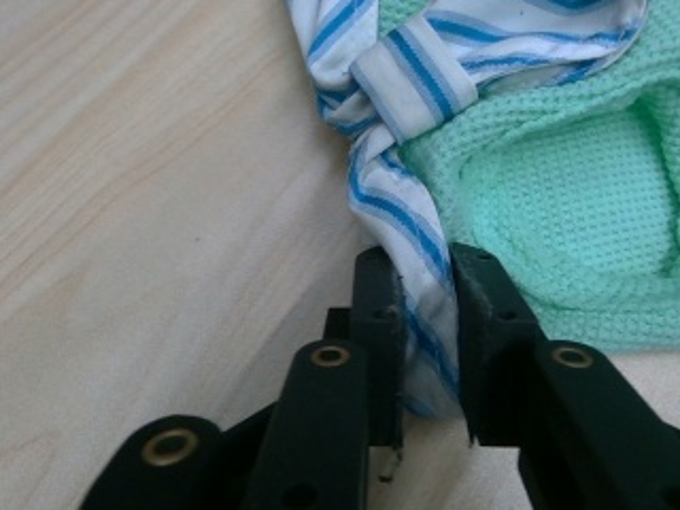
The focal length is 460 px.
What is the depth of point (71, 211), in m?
0.117
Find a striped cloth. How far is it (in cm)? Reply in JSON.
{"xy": [474, 47], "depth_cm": 10.0}
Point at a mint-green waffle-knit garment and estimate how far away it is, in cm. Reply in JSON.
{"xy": [602, 175], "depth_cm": 12.4}
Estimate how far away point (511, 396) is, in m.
0.074
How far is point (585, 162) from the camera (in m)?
0.124
